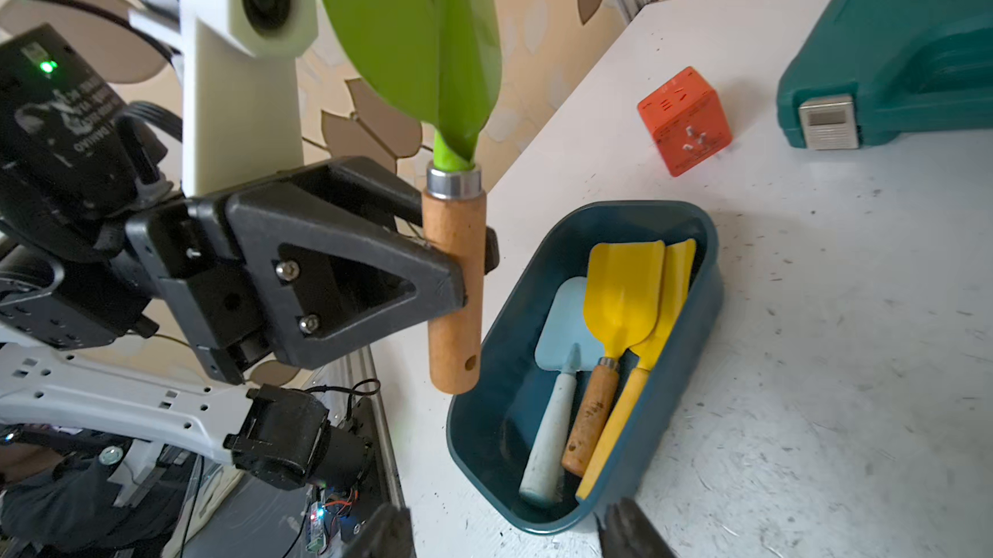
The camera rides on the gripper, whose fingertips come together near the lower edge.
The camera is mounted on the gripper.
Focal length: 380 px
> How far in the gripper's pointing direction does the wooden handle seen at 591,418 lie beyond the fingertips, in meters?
Roughly 0.161 m.
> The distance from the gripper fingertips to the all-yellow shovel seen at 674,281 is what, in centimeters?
25.3 cm from the fingertips.
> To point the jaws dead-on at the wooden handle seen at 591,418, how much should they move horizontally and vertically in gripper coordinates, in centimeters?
To center the wooden handle seen at 591,418 on the tool axis, the gripper moves 6.8 cm right and 11.0 cm down.
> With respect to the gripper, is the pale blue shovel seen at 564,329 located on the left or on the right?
Going by the photo, right.
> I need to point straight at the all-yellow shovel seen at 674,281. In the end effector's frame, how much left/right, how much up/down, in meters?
To center the all-yellow shovel seen at 674,281 on the tool axis, the gripper moves 0.134 m right and 0.028 m down.
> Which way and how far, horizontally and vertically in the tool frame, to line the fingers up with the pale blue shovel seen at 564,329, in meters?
To line the gripper up with the pale blue shovel seen at 564,329 in its own frame, it should move 0.059 m right and 0.086 m down.
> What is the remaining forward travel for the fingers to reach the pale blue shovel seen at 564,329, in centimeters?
Looks like 24.5 cm.
